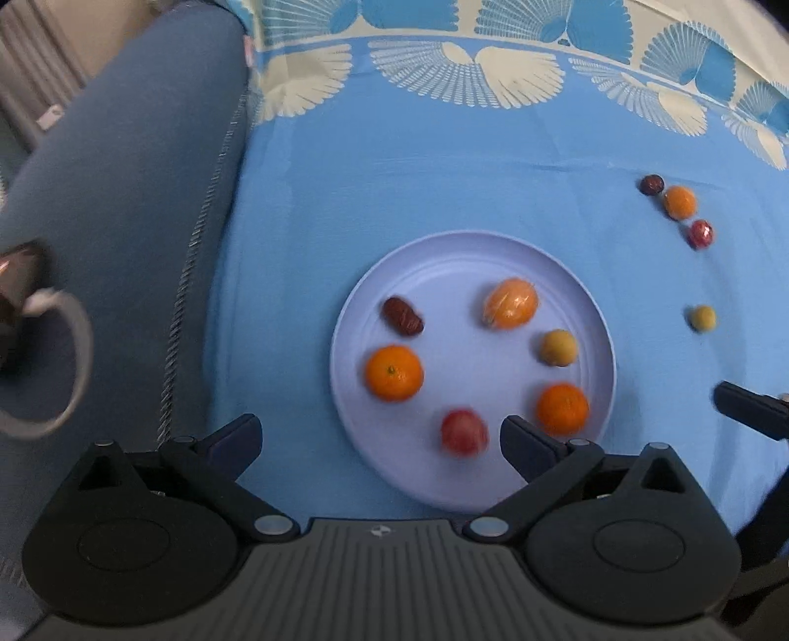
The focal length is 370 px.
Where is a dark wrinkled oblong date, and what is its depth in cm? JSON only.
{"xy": [401, 317], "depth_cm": 24.9}
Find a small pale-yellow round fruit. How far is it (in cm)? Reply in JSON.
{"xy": [560, 348], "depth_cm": 23.2}
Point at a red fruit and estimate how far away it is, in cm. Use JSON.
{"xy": [464, 432], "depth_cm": 21.2}
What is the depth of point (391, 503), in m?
0.22
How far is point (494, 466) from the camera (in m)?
0.22
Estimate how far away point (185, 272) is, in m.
0.25
